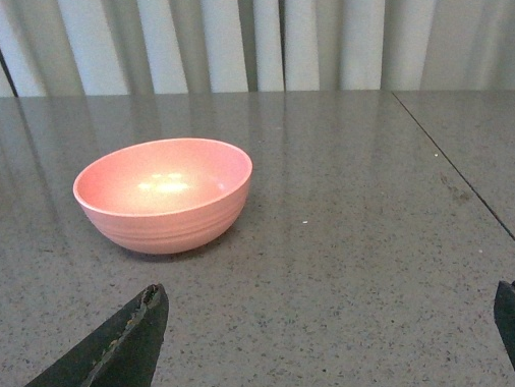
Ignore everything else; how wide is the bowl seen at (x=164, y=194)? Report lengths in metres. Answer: 0.119 metres
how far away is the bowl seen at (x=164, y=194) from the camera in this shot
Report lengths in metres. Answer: 0.379 metres
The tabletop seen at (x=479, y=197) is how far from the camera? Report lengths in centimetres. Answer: 39.4 centimetres
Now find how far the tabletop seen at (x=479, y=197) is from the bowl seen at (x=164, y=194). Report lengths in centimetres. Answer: 30.4 centimetres
